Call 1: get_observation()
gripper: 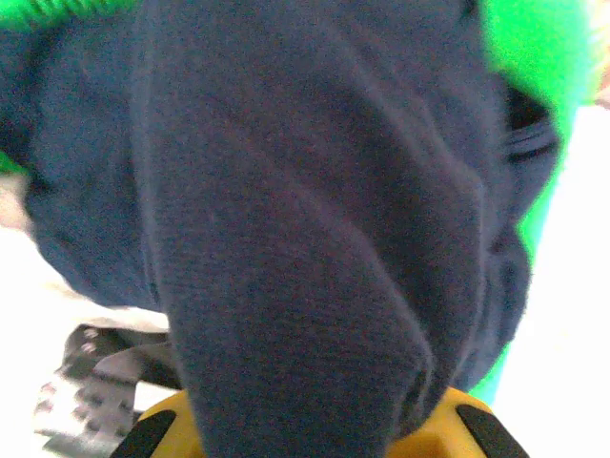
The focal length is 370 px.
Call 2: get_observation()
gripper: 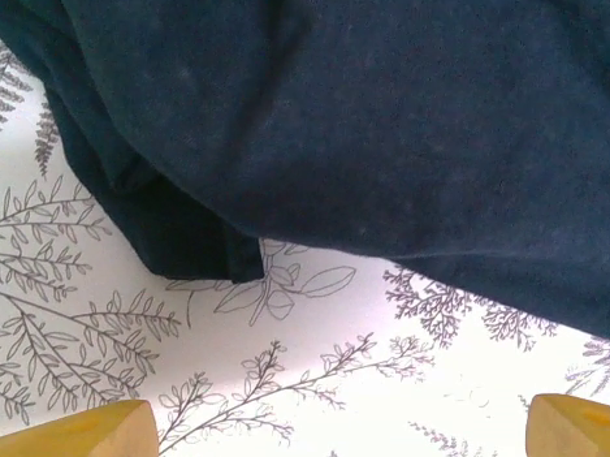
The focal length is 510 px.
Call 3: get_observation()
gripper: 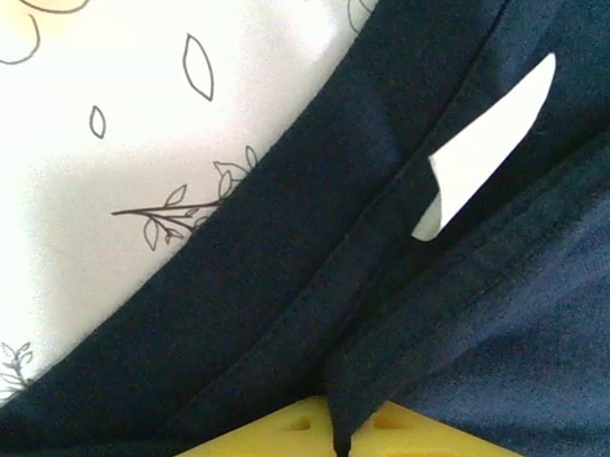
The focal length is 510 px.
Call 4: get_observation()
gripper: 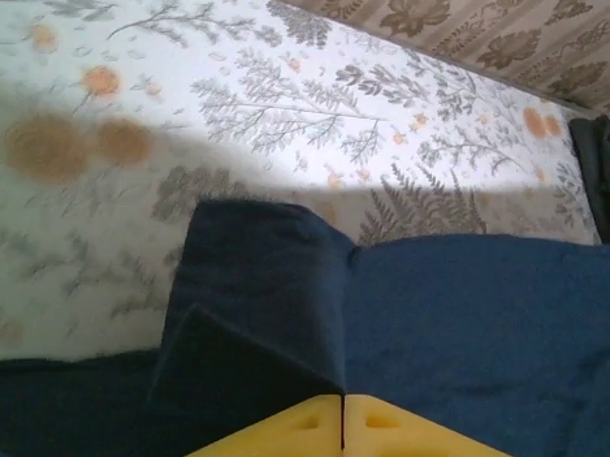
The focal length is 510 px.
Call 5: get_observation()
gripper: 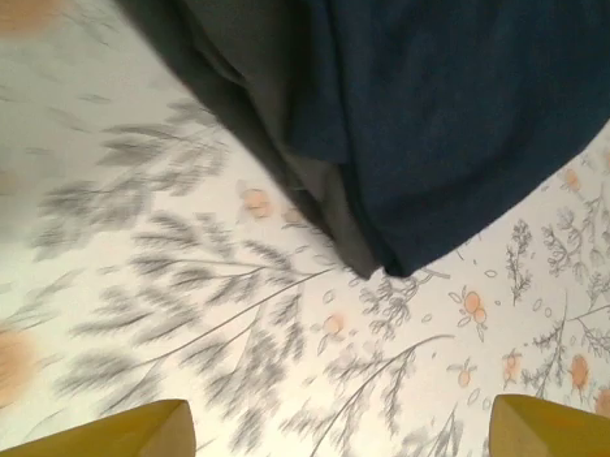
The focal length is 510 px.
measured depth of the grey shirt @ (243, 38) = 7.6 inches
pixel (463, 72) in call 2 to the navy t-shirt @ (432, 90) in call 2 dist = 0.5 inches
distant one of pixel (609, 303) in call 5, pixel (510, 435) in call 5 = pixel (609, 303) in call 5
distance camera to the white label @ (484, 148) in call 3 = 3.6 inches
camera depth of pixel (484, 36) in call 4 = 20.0 inches
